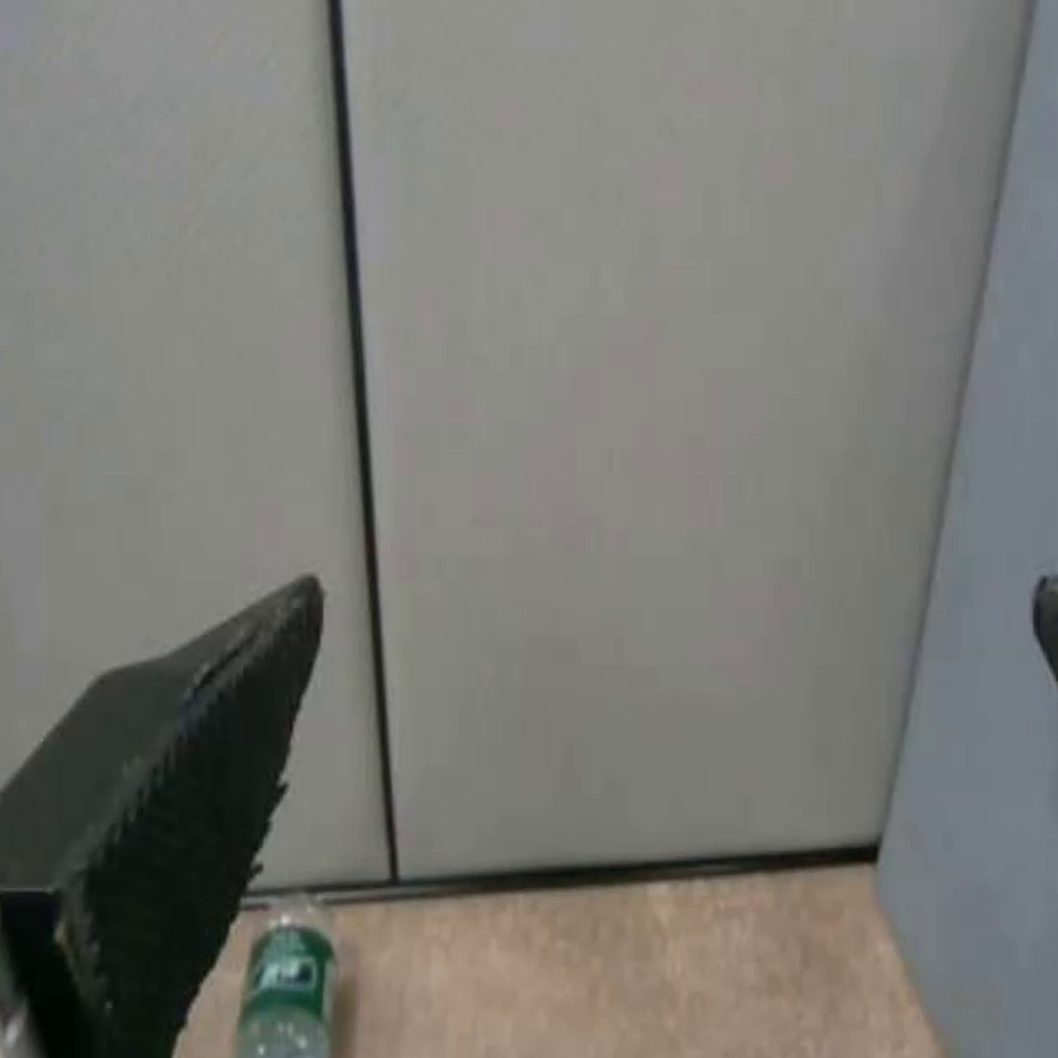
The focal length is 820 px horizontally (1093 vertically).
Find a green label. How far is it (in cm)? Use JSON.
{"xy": [295, 958], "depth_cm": 55.7}
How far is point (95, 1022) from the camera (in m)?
0.072
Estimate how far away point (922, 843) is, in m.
0.570
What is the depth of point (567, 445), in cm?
51.7
